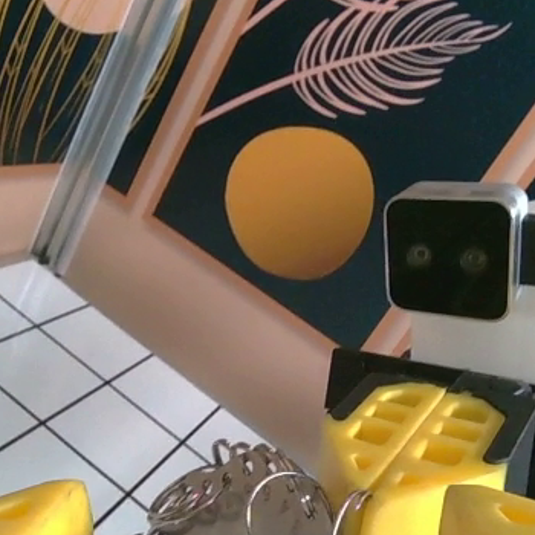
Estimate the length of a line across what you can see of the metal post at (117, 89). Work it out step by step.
Physical size ≈ 5.6 cm
Endpoints: (96, 80), (141, 100)
Apparent size = √((141 − 96)² + (100 − 80)²) = 49 px
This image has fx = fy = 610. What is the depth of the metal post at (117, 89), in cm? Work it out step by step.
Depth = focal length × physical size / apparent size = 610 × 5.6 / 49 = 69.7 cm
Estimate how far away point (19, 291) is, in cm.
67.9
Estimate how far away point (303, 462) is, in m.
0.697
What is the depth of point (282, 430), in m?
0.735
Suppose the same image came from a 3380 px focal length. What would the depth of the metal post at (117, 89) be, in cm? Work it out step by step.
Depth = focal length × physical size / apparent size = 3380 × 5.6 / 49 = 386.3 cm
